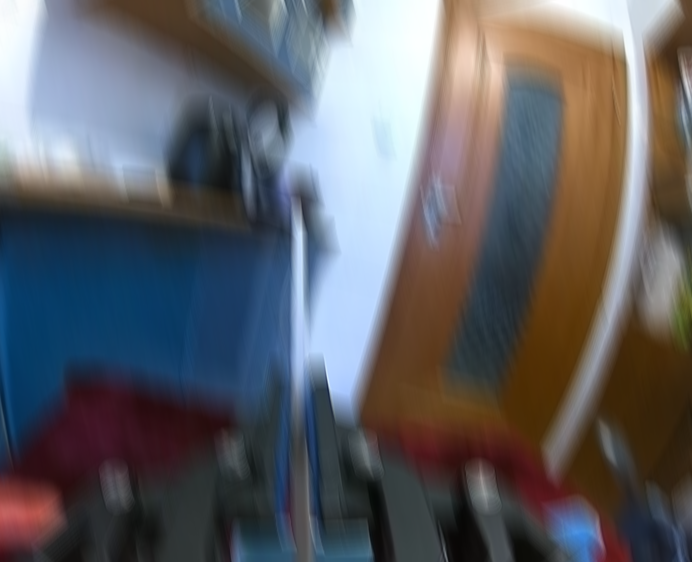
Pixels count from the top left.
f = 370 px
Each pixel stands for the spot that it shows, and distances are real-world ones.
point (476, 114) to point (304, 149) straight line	29 inches
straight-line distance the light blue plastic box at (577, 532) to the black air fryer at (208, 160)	43 inches
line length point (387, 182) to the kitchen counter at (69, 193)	47 inches
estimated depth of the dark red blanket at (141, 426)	12 inches
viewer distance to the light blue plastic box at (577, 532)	6 inches
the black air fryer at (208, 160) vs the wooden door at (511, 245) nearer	the black air fryer
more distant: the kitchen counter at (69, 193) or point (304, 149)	point (304, 149)
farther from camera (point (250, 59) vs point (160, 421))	point (250, 59)
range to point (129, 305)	23 inches
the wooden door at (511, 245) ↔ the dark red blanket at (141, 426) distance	52 inches
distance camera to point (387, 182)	56 inches
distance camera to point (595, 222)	47 inches
